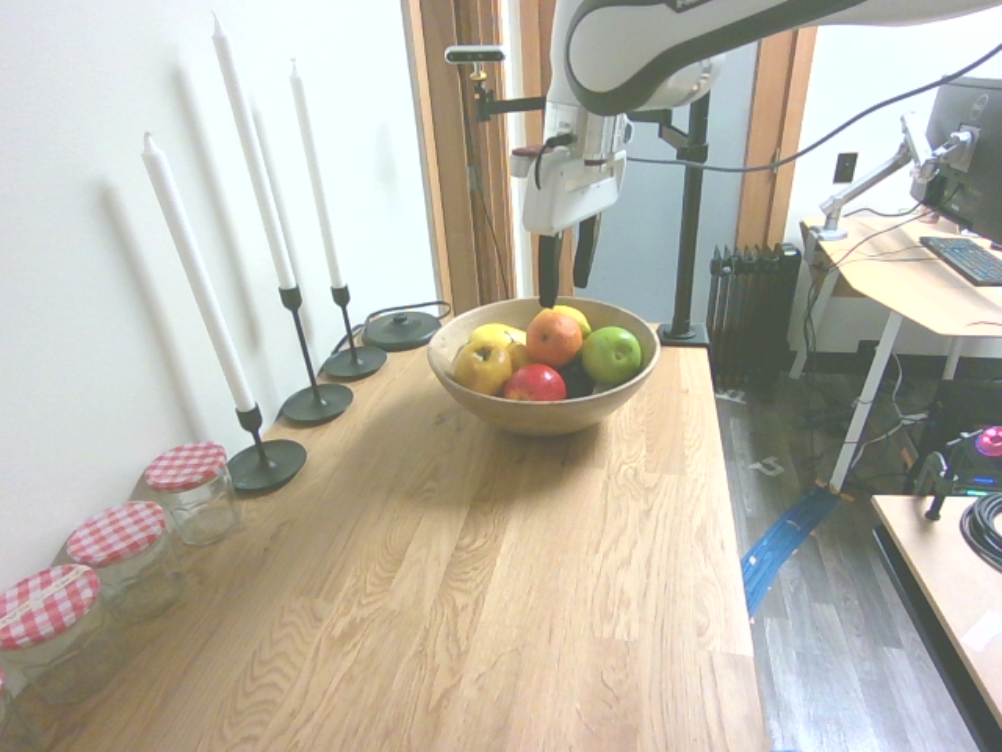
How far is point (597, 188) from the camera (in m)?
0.72
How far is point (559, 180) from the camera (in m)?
0.62
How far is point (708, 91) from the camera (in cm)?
59.8
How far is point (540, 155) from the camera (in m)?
0.61
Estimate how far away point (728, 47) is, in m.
0.47
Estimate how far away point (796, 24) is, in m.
0.44
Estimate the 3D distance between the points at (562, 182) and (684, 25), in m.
0.19
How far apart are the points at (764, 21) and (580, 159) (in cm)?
23.3
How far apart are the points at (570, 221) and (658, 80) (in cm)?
19.7
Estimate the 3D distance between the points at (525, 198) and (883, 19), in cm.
32.4
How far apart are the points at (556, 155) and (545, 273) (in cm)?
13.3
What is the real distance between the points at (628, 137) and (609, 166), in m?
0.04
